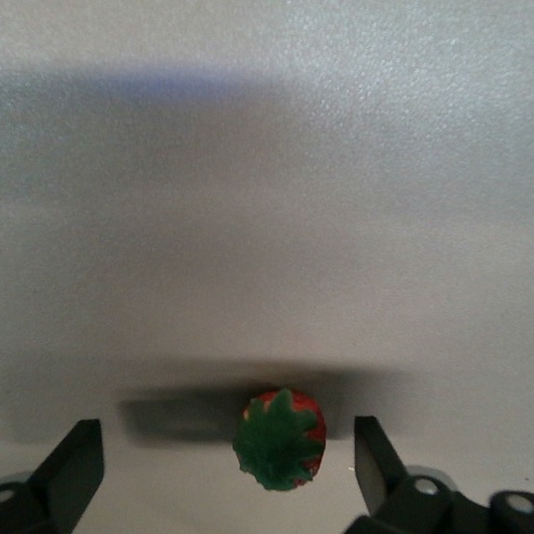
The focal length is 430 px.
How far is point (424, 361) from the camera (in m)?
0.15
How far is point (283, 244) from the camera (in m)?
0.13
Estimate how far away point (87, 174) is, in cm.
12.5
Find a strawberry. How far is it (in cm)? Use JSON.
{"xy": [280, 436], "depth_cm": 13.6}
